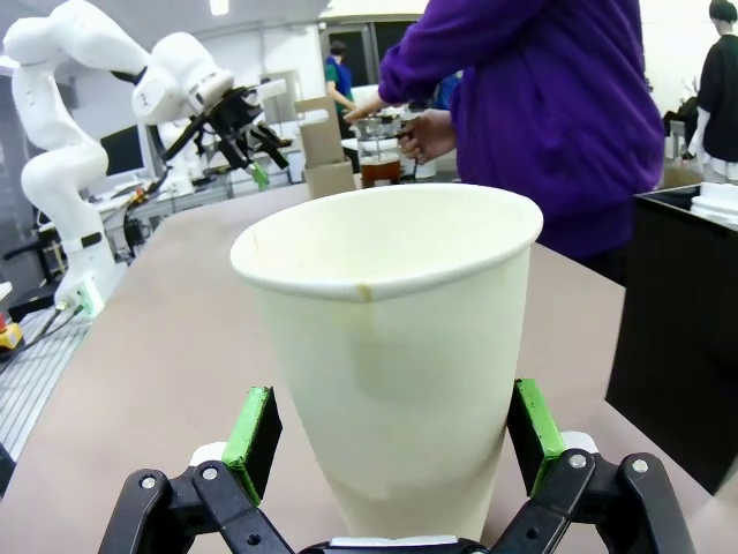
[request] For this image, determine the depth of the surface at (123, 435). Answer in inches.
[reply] roughly 10.9 in
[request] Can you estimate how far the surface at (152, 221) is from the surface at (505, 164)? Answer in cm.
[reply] roughly 233.1 cm
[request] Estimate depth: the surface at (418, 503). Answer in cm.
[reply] roughly 11.4 cm
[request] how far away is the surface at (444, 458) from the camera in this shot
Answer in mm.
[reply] roughly 104 mm
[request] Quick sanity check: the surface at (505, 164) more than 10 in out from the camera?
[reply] yep
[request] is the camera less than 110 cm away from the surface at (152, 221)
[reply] nope
